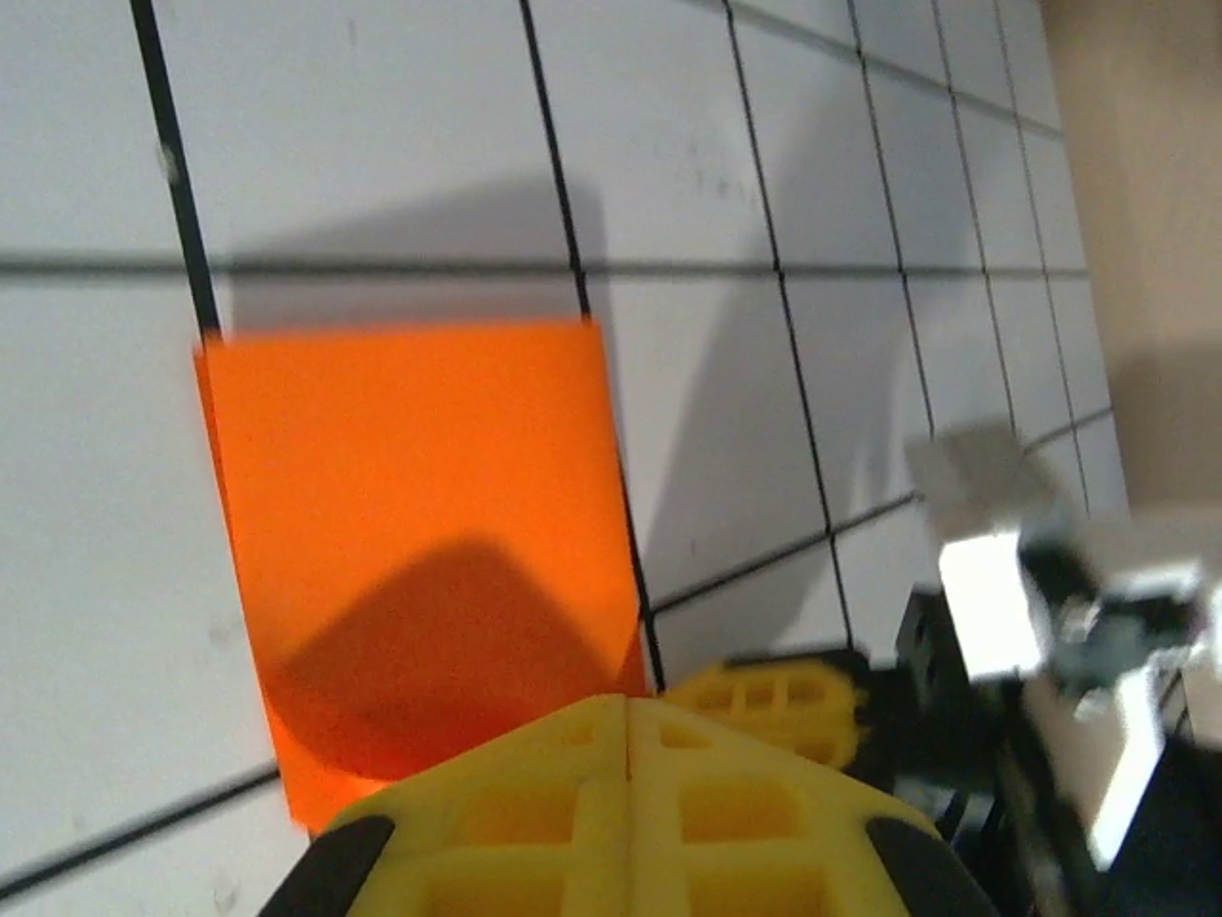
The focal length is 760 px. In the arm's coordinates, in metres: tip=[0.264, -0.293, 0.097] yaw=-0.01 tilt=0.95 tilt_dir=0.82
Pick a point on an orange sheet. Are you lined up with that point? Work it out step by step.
Orange sheet: at (417, 478)
Going straight down, the gripper lands at: (334, 685)
Error right in the image ~ 0.015 m
Error up in the image ~ 0.044 m
Image right, in the arm's axes = (cos(yaw), sin(yaw)) = (cos(-0.01), sin(-0.01)) = (1.000, -0.010)
Image up, in the arm's axes = (-sin(yaw), cos(yaw)) = (0.010, 1.000)
Move = error right * image right + error up * image up = 0.015 * (1.000, -0.010) + 0.044 * (0.010, 1.000) = (0.015, 0.044) m
Goal = tip + move = (0.264, -0.293) + (0.015, 0.044) = (0.279, -0.249) m
Distance to move = sqrt(0.015**2 + 0.044**2) = 0.046 m
Lined up (within 0.02 m)? 0.046 >= 0.02, so no
